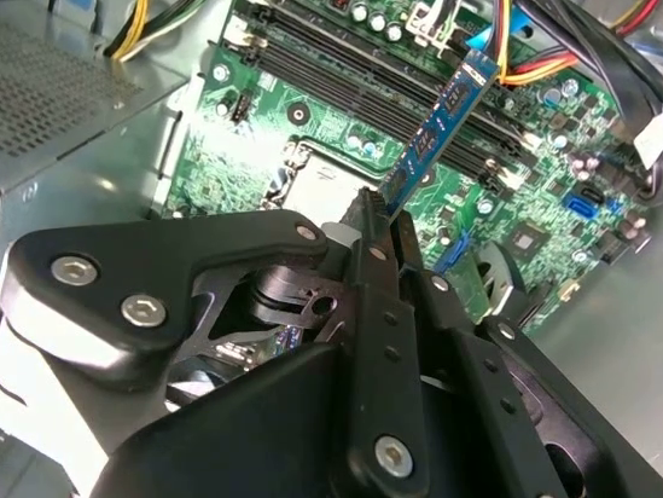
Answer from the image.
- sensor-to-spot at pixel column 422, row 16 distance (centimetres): 20
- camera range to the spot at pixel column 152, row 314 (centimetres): 7
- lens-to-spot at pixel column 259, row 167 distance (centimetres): 27
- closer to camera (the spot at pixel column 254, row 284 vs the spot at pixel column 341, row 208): spot at pixel column 254, row 284
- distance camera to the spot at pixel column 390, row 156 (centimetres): 26
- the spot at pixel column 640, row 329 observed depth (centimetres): 24
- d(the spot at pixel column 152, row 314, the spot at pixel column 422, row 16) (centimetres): 18
